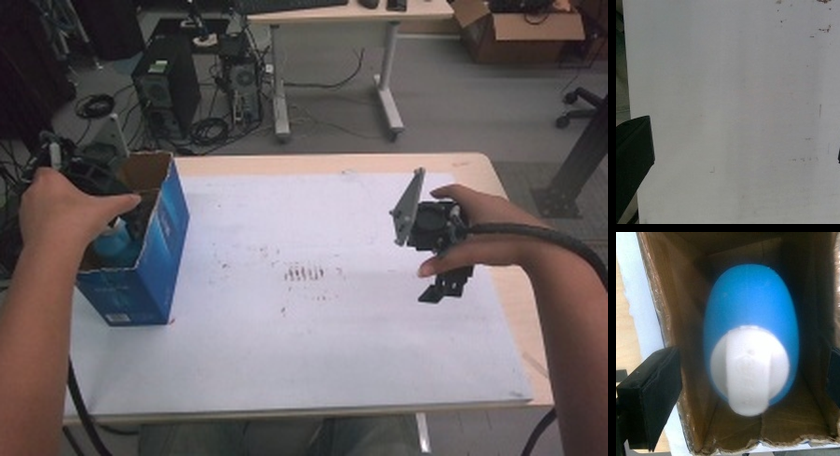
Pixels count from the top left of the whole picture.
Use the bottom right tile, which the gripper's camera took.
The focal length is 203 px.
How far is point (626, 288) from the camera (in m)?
0.28
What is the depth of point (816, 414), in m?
0.14
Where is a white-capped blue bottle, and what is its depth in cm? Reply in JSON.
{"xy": [750, 344], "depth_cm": 7.9}
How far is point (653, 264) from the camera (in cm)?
10.9
